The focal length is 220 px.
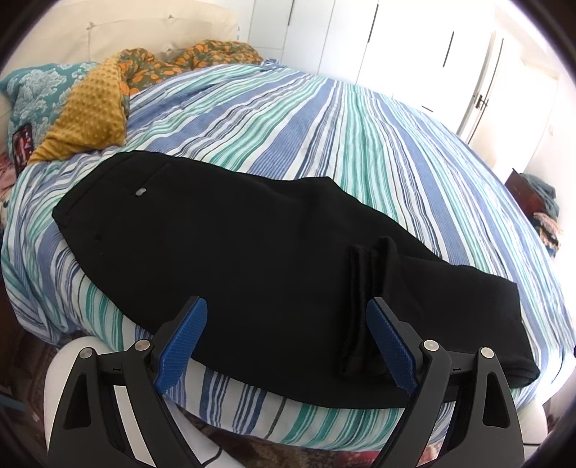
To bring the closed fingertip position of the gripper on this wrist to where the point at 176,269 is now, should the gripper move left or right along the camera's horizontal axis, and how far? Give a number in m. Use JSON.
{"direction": "left", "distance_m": 0.083}

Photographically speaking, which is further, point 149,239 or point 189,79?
point 189,79

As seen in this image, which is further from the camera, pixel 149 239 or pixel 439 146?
pixel 439 146

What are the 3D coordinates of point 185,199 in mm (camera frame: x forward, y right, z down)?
(197, -96, -37)

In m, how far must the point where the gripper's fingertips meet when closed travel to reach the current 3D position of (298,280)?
0.05

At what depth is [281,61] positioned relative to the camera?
5.726ft

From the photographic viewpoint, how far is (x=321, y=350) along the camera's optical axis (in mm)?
143

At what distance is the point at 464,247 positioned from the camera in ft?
0.93

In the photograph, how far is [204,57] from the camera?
70.1 centimetres

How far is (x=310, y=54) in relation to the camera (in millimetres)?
1624

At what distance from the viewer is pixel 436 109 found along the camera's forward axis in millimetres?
1606

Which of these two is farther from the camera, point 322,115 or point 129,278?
point 322,115

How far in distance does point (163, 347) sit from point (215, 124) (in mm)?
461

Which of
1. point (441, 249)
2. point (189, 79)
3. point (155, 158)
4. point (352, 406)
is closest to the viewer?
point (352, 406)

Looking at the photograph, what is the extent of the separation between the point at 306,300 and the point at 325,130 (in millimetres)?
437

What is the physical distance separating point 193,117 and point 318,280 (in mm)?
466

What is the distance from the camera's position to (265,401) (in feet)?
0.40

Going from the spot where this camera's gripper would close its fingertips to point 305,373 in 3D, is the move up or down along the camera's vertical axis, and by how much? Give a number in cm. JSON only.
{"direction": "down", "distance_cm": 5.7}

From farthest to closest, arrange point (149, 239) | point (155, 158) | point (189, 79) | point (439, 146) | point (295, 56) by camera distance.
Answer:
point (295, 56) > point (439, 146) > point (189, 79) > point (155, 158) > point (149, 239)

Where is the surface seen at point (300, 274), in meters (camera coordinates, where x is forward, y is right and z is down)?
(0.188, 0.013, 0.031)

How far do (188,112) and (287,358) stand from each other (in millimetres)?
555

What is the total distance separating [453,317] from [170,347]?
24.2 centimetres

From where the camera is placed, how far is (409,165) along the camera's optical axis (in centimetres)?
43.6

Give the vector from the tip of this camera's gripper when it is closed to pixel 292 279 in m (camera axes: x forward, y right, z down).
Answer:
(0.052, 0.007, 0.000)

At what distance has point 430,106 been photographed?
1614 millimetres

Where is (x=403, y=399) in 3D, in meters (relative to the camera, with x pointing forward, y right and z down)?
(0.118, 0.091, 0.124)

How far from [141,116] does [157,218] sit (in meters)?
0.44
